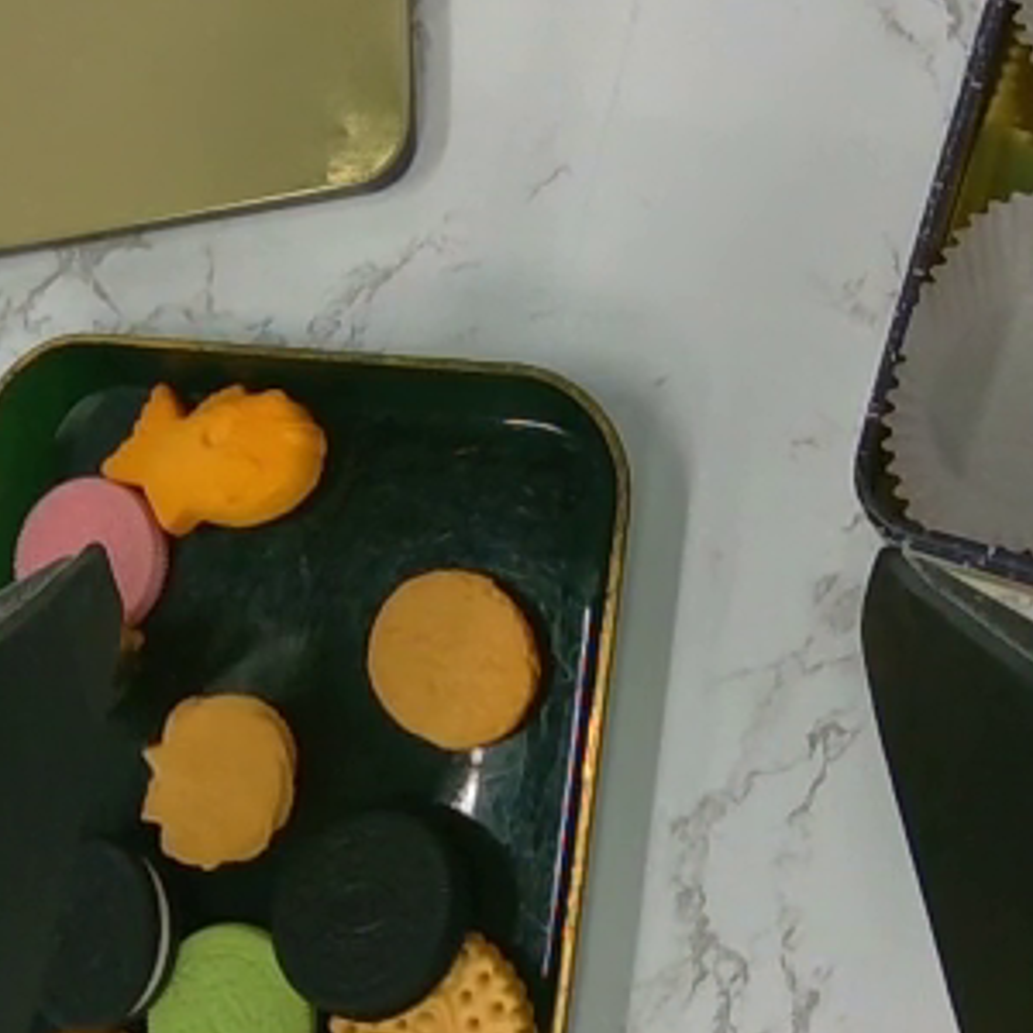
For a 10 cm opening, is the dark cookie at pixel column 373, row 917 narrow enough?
yes
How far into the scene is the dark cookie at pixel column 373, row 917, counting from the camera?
30.1 cm
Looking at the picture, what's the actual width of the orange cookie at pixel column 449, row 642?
4.4 cm
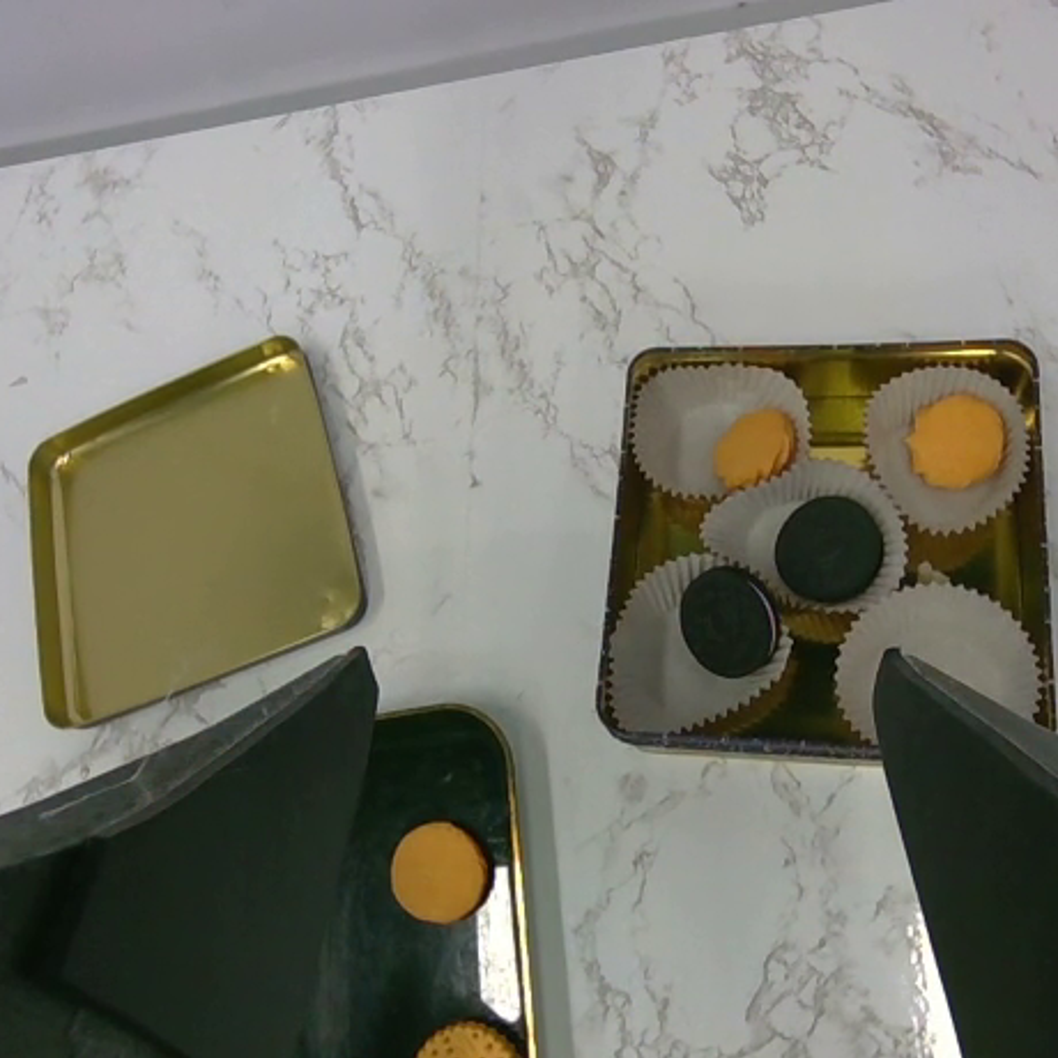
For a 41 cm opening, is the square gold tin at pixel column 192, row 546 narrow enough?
yes
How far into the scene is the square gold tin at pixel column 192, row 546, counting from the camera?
47.7 cm
